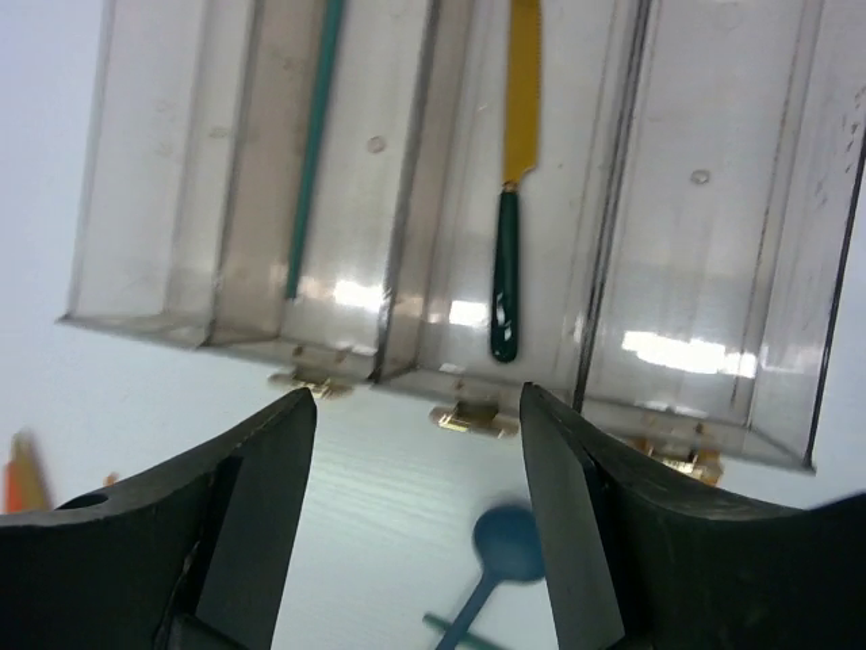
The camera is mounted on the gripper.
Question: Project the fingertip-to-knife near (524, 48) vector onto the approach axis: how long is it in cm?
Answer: Approximately 18.0 cm

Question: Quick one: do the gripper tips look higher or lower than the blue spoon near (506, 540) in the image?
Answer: Higher

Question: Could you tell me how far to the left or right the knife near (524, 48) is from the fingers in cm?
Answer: 4.8 cm to the right

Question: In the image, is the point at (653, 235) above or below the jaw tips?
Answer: Above

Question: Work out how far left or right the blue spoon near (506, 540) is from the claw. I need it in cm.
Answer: 3.8 cm to the right

